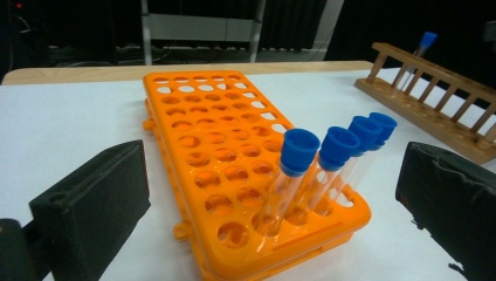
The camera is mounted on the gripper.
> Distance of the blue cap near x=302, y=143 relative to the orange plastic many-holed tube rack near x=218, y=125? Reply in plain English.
The blue cap near x=302, y=143 lies at a distance from the orange plastic many-holed tube rack near x=218, y=125 of about 12.8 cm.
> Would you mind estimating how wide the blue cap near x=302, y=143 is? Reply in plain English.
The blue cap near x=302, y=143 is approximately 1.4 cm in width.
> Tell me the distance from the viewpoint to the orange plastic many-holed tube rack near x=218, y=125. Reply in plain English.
The z-distance from the camera to the orange plastic many-holed tube rack near x=218, y=125 is 23.3 cm.
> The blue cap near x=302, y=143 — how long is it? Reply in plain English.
The estimated length of the blue cap near x=302, y=143 is 2.2 cm.
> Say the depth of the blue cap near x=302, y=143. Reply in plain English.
By my estimate, the blue cap near x=302, y=143 is 11.7 cm from the camera.
